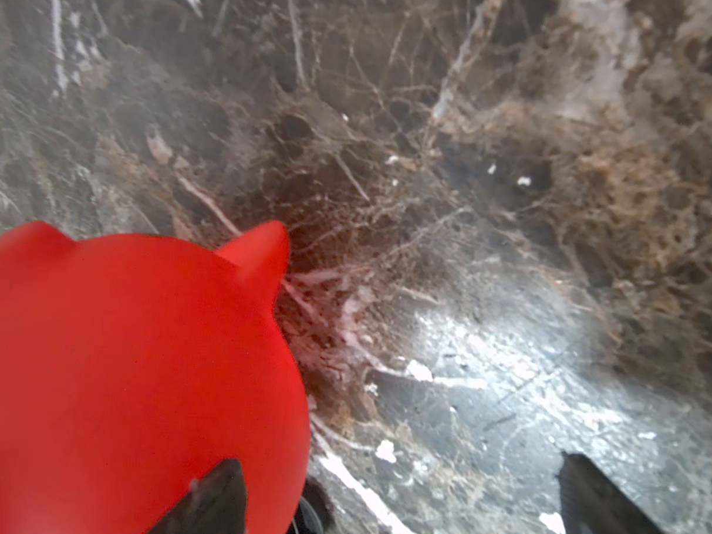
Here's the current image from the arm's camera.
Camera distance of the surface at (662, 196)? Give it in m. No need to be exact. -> 0.09 meters.
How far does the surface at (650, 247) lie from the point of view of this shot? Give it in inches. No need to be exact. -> 4 inches.
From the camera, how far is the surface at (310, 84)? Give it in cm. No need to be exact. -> 13 centimeters.
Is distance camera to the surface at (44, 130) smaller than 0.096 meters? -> No.
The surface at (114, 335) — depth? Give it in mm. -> 106 millimeters.
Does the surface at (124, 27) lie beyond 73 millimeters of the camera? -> Yes.
